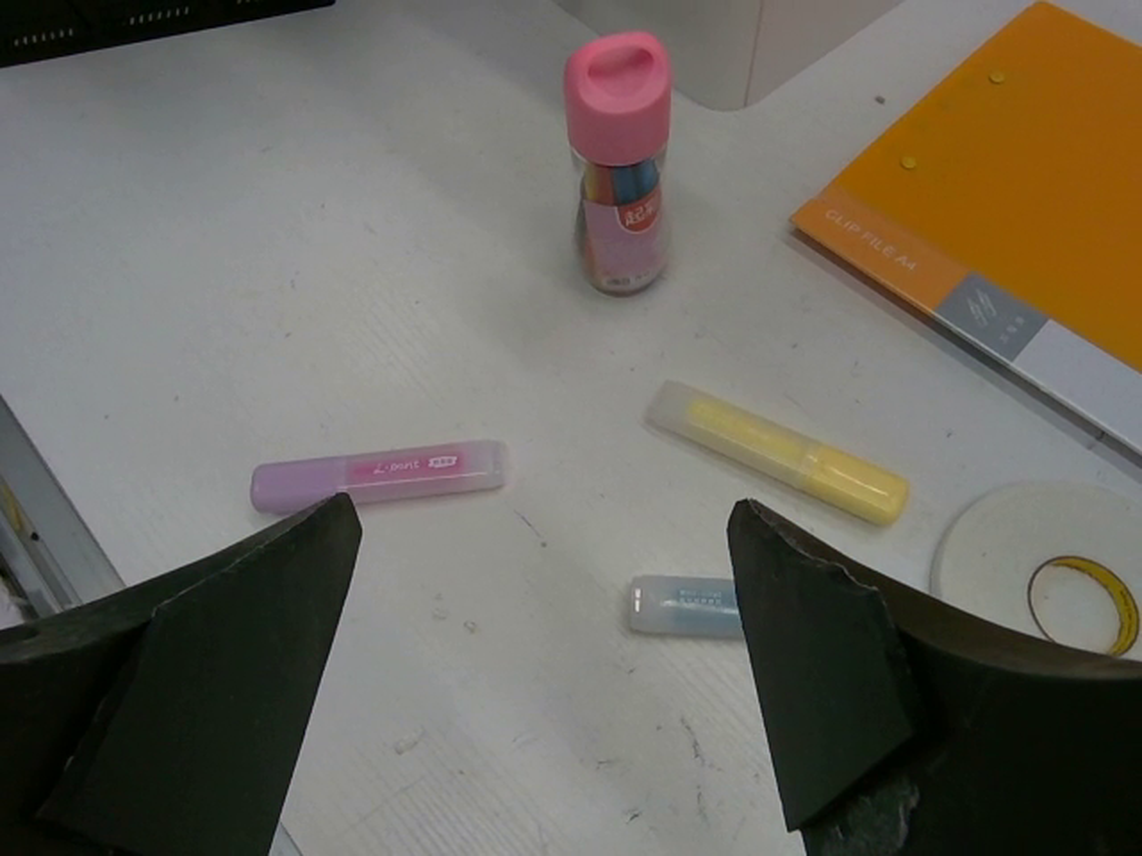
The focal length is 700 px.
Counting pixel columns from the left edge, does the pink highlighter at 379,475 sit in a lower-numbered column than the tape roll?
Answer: yes
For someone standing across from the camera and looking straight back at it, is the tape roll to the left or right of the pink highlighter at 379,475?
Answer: left
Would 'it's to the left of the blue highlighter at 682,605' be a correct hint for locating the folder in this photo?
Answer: no
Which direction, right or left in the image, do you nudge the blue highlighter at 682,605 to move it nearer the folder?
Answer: right
